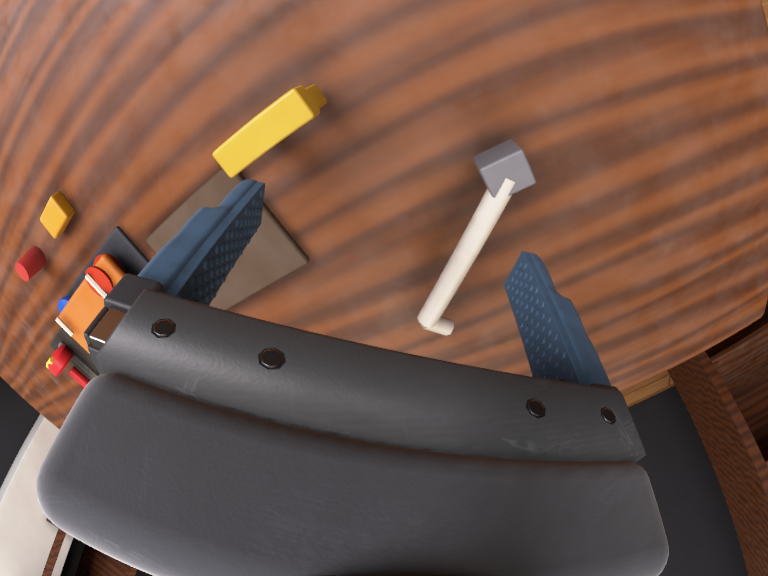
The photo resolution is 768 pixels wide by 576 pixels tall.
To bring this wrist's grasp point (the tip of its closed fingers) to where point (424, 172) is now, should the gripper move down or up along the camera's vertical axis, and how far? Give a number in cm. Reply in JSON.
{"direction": "up", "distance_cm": 5.7}

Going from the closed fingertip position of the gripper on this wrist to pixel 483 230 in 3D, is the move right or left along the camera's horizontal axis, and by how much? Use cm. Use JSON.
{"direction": "right", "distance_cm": 6.0}

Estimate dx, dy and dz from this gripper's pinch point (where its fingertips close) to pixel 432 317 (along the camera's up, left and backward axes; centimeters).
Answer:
(-4.4, -3.3, -12.4)

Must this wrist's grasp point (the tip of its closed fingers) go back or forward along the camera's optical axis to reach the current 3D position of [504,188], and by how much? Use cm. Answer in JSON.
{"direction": "forward", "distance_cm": 5.9}

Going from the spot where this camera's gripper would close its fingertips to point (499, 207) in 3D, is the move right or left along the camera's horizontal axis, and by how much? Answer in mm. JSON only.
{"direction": "right", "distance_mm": 68}

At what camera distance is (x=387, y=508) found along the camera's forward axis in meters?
0.04

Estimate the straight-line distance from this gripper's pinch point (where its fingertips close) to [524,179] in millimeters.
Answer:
107

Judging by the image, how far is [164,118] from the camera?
0.721 ft

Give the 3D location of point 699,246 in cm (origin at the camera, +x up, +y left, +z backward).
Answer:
(3.9, -29.8, -25.6)

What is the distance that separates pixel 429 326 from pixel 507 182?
0.12 m

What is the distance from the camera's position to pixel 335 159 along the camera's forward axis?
0.788 ft

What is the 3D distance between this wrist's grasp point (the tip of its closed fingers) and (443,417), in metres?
0.10

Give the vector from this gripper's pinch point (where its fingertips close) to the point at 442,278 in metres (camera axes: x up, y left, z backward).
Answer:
(-0.015, -0.038, -0.107)

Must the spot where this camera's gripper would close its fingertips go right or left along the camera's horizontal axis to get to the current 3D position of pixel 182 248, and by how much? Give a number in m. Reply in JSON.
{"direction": "left", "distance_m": 0.061}

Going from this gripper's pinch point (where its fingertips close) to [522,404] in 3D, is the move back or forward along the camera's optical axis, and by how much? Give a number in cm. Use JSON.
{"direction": "back", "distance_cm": 8.6}

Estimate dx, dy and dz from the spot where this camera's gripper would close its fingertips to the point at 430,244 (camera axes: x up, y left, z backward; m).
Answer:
(0.011, -0.032, -0.126)

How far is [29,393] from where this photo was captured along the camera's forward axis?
1.773 ft

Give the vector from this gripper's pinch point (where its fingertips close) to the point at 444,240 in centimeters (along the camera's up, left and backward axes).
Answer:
(1.4, -4.2, -12.4)
